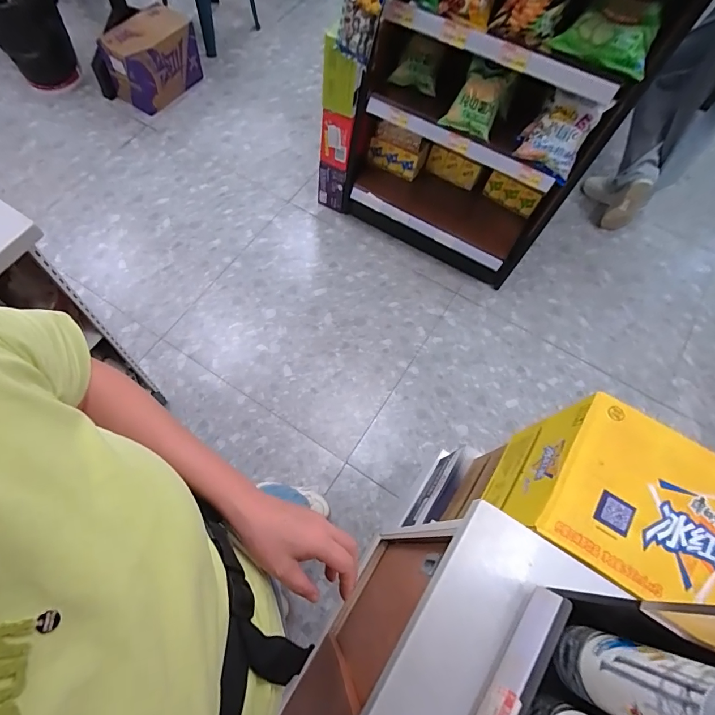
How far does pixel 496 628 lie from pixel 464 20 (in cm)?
137.0

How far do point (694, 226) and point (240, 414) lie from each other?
2.18 m

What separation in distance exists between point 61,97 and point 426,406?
2.24 m

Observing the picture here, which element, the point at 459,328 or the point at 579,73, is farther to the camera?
the point at 459,328

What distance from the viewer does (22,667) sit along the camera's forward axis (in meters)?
0.14

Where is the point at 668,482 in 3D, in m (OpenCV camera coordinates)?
(0.369, 0.155, 0.526)

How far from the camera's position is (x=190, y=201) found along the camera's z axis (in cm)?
166.0

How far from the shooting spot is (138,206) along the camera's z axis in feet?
5.44

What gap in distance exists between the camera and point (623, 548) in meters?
0.48

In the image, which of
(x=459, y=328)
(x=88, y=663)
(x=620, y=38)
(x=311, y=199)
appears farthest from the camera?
(x=311, y=199)

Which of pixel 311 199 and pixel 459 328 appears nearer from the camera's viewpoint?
pixel 459 328

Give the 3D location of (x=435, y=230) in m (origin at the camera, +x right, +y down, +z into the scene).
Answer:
(0.273, -0.460, 1.591)

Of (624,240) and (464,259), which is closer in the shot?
(464,259)

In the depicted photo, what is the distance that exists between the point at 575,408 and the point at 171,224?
5.148 feet

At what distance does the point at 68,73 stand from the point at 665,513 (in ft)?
8.69

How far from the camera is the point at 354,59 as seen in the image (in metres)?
1.24

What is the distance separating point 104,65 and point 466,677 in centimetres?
253.4

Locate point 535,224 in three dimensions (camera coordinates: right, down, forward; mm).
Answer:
(595, -446, 1520)

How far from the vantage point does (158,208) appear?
1.65 metres

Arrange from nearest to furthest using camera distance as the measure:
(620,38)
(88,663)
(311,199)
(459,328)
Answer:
1. (88,663)
2. (620,38)
3. (459,328)
4. (311,199)

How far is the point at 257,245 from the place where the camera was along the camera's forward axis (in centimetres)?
162.8

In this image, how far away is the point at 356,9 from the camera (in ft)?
3.89

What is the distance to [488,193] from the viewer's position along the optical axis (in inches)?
66.00
